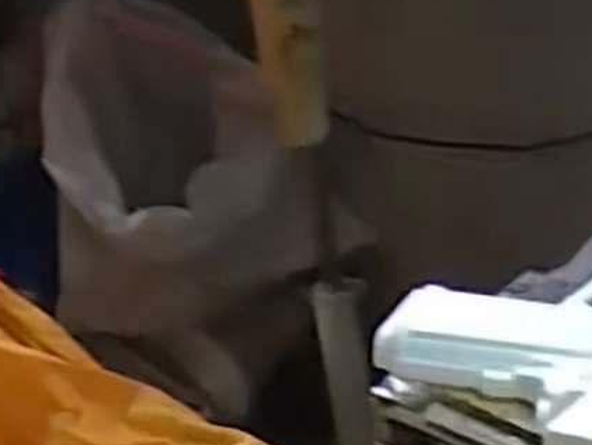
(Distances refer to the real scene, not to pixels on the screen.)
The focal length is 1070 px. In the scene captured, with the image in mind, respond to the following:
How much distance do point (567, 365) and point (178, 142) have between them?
1084 mm

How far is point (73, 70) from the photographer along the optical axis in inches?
54.24

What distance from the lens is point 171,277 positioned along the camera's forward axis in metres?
1.472

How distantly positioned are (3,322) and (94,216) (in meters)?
0.508

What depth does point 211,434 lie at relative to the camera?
32.21 inches

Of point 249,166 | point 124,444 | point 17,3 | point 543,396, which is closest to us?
point 543,396

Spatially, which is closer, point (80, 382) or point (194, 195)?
point (80, 382)

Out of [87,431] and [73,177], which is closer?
[87,431]

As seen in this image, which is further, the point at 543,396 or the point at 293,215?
the point at 293,215

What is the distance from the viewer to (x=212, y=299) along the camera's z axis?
1.509m

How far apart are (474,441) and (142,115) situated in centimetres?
108.4

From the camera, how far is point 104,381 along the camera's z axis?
88.2 cm

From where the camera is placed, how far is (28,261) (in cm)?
151.7

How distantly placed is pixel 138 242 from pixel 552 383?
1.133m

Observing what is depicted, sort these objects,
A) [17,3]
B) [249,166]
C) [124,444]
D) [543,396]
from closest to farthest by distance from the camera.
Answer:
1. [543,396]
2. [124,444]
3. [17,3]
4. [249,166]

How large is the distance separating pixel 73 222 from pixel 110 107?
17.0 centimetres

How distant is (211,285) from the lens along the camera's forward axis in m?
1.492

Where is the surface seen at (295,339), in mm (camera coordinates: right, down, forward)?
(-1, 168, 1542)

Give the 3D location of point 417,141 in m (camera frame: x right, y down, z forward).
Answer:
(0.149, -0.099, 1.370)

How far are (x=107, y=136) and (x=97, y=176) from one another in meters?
0.053

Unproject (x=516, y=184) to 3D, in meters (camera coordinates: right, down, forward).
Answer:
(0.274, -0.045, 1.387)

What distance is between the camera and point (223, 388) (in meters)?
1.591

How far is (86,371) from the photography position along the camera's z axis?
888mm
